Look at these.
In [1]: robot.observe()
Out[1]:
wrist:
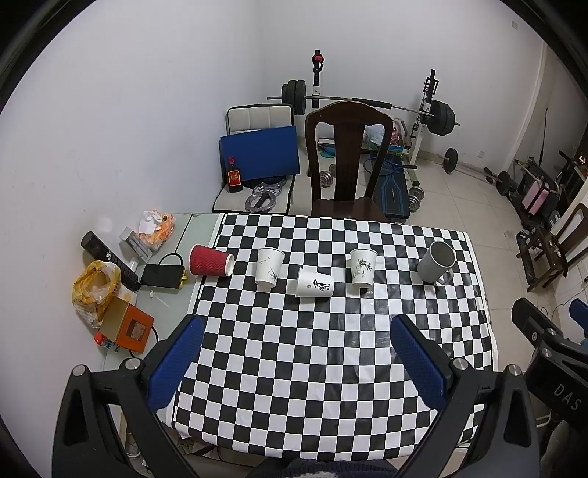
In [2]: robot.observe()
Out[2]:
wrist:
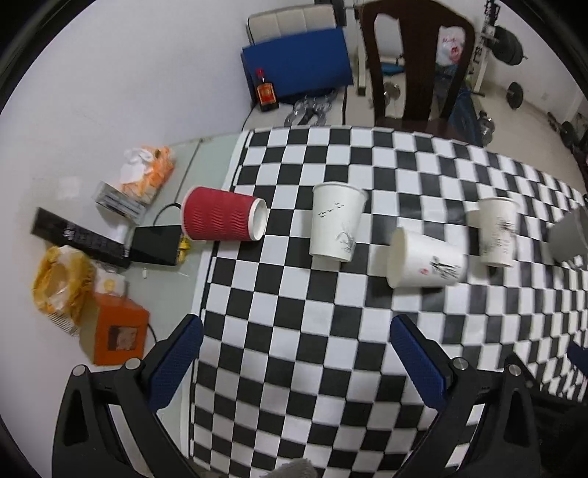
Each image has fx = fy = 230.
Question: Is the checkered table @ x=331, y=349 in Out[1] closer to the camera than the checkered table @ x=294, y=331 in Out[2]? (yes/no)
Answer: no

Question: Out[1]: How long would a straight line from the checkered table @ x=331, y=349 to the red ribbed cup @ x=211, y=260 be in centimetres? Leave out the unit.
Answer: 37.2

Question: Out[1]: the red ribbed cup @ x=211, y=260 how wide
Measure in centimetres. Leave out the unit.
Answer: 7.2

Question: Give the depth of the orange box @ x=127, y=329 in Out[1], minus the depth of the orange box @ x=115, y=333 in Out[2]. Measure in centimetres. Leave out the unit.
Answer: 14.8

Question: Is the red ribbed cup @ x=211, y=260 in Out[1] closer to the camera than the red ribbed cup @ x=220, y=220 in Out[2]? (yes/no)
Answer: no

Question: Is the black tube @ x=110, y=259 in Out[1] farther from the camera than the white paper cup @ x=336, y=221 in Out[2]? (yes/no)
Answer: yes

